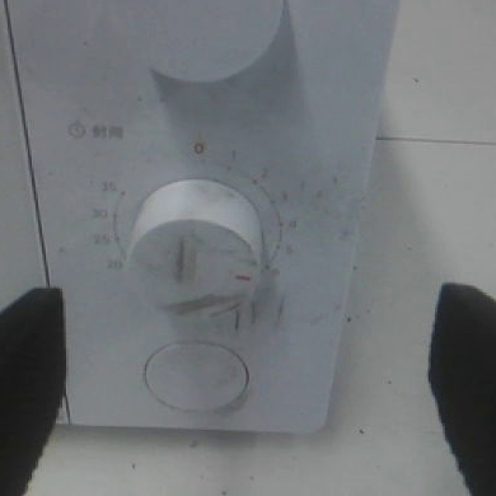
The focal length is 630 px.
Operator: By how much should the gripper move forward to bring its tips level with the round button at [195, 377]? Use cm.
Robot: 7.8
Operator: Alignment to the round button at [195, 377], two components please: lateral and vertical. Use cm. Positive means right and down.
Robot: -1.7, 7.4
